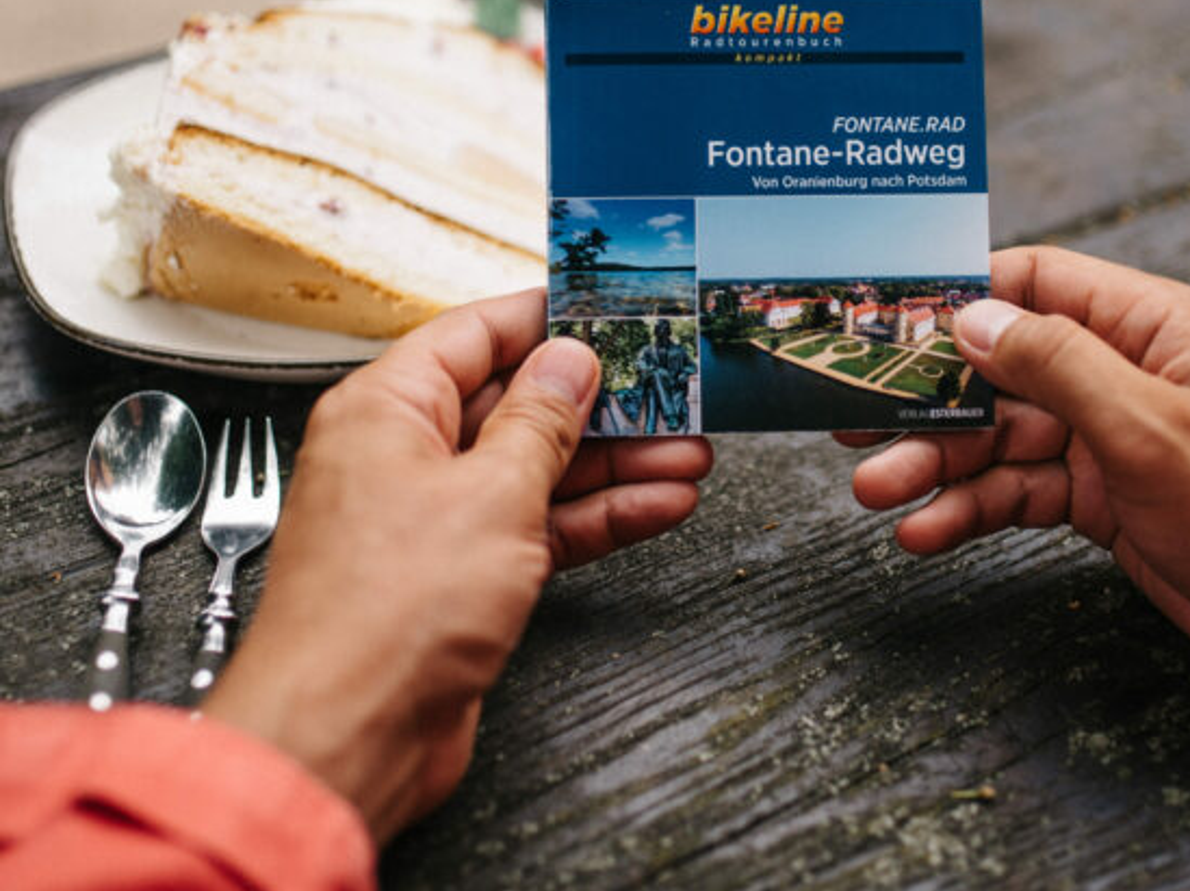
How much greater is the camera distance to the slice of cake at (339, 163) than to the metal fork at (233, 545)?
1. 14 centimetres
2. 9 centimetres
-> 2
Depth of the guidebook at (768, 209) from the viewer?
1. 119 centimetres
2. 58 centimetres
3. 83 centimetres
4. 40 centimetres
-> 2
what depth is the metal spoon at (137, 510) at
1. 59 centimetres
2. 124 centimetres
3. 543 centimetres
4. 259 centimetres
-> 1
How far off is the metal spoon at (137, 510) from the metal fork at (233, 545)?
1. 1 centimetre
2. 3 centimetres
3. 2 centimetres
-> 2
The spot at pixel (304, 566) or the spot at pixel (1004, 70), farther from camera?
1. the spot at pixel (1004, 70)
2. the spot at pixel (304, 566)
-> 1
